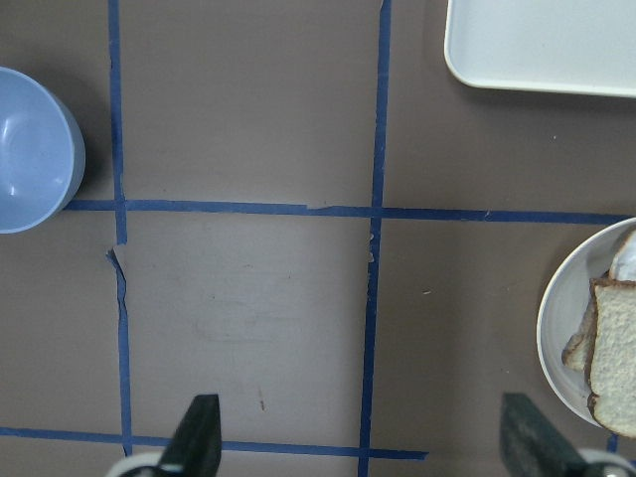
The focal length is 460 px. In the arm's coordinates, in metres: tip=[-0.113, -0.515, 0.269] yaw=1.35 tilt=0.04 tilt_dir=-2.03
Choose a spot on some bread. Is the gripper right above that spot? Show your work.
Bread: pixel (610, 370)
Where the gripper would land: (347, 270)
Gap right in the picture ≈ 0.233 m
Gap up in the picture ≈ -0.088 m
Picture right, in the arm's axes = (cos(yaw), sin(yaw)) = (cos(1.35), sin(1.35)) = (0.219, 0.976)
Picture up, in the arm's axes = (-sin(yaw), cos(yaw)) = (-0.976, 0.219)
Move = gap right * picture right + gap up * picture up = 0.233 * (0.219, 0.976) + (-0.088) * (-0.976, 0.219) = (0.137, 0.208) m
Target = tip + move = (-0.113, -0.515) + (0.137, 0.208) = (0.024, -0.307) m
Distance to move = sqrt(0.137^2 + 0.208^2) = 0.249 m
Lined up (within 0.02 m)? 0.249 >= 0.02, so no
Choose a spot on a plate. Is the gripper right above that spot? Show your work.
Plate: pixel (563, 303)
Where the gripper would land: (347, 270)
Gap right in the picture ≈ 0.199 m
Gap up in the picture ≈ -0.032 m
Picture right, in the arm's axes = (cos(yaw), sin(yaw)) = (cos(1.35), sin(1.35)) = (0.219, 0.976)
Picture up, in the arm's axes = (-sin(yaw), cos(yaw)) = (-0.976, 0.219)
Move = gap right * picture right + gap up * picture up = 0.199 * (0.219, 0.976) + (-0.032) * (-0.976, 0.219) = (0.075, 0.187) m
Target = tip + move = (-0.113, -0.515) + (0.075, 0.187) = (-0.038, -0.328) m
Distance to move = sqrt(0.075^2 + 0.187^2) = 0.201 m
Lined up (within 0.02 m)? 0.201 >= 0.02, so no
